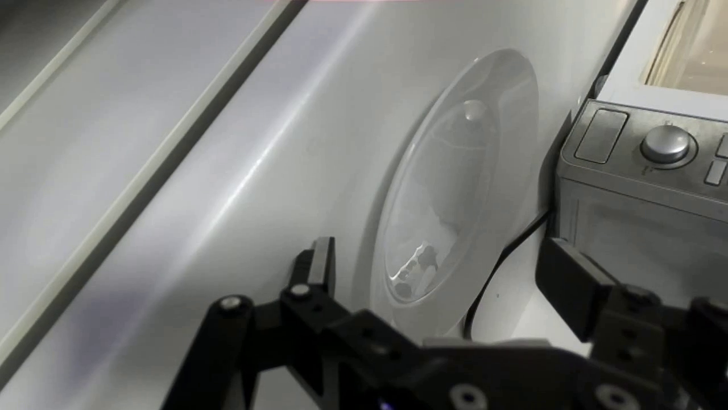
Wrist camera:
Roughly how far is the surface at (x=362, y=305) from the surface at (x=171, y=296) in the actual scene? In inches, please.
Somewhere around 4.2 in.
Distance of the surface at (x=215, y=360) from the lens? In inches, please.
The depth is 3.4 in.
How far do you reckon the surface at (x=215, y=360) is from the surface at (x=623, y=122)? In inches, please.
Looks like 15.8 in.
